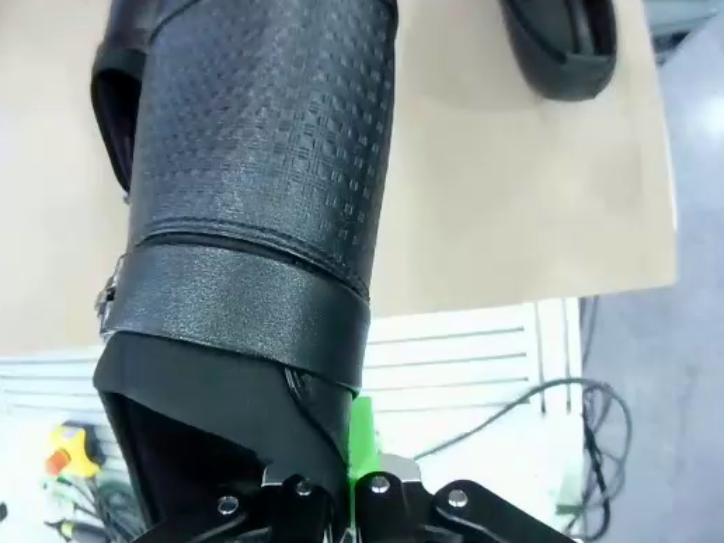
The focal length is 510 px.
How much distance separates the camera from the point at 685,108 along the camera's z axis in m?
1.065

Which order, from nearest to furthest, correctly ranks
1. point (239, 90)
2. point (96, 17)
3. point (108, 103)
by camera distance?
point (239, 90) → point (108, 103) → point (96, 17)

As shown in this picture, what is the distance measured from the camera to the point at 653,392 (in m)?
1.255

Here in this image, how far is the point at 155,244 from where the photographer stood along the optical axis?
105 mm

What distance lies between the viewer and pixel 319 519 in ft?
0.309

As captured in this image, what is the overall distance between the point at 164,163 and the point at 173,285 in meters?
0.031

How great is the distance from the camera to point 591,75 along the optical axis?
0.250 metres

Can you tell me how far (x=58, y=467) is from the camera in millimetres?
687

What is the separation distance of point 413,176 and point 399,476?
0.299 metres

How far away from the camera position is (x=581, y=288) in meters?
0.372

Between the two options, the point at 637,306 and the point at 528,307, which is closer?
the point at 528,307

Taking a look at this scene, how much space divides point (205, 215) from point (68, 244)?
0.477m

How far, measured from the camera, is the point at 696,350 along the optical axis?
1.196 m

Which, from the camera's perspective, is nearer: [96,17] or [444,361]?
[96,17]

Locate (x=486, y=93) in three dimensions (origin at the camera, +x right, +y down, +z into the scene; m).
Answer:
(0.091, -0.130, 0.350)

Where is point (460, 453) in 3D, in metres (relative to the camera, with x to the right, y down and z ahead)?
(0.115, 0.208, 0.551)

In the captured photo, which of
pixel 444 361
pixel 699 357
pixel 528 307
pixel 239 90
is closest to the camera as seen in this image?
pixel 239 90

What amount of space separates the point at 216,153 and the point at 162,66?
3.5 cm

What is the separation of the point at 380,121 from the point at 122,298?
0.240 ft

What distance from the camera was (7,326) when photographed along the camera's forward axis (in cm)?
55.6

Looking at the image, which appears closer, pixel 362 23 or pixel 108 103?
pixel 362 23

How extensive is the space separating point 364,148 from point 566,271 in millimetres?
302

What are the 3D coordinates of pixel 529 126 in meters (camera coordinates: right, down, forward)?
(0.123, -0.105, 0.349)
